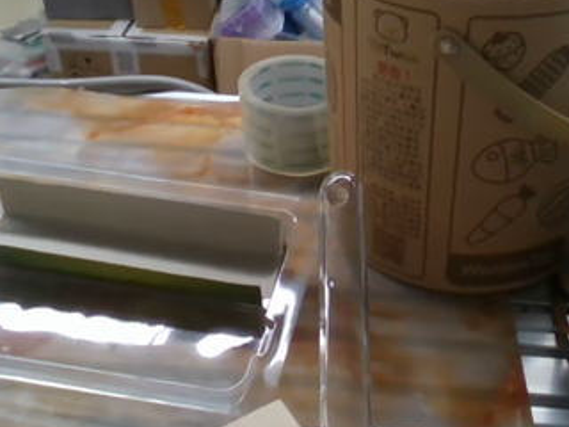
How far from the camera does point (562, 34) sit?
0.420 m

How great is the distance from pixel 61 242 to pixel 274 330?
0.573 feet

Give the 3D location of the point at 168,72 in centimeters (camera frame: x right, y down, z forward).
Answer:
(-27.4, -33.5, 194.5)

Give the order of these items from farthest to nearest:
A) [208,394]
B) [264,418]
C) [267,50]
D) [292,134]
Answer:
[267,50]
[292,134]
[208,394]
[264,418]

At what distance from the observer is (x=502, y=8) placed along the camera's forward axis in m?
0.409

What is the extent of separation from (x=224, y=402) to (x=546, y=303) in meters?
0.228

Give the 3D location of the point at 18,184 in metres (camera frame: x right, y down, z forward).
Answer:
(-0.188, -0.021, 0.595)

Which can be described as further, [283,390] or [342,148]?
[342,148]

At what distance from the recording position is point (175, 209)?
0.567 metres

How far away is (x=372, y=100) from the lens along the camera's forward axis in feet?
1.576

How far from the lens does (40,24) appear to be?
7.364 feet

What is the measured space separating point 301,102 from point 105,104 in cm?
18.5

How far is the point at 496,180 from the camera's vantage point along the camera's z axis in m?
0.478

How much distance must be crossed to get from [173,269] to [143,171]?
0.132 meters

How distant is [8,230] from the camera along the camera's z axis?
603 mm

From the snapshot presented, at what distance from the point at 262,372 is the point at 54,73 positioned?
65.23 inches

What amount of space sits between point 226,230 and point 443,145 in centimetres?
17.3

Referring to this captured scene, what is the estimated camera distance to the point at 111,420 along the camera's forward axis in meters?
0.474

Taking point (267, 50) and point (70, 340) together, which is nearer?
point (70, 340)

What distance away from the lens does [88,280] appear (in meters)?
0.565

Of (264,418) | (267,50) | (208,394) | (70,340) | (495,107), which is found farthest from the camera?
(267,50)

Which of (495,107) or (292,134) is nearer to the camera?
(495,107)

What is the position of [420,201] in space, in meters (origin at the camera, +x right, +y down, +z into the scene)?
(0.086, -0.007, 0.502)
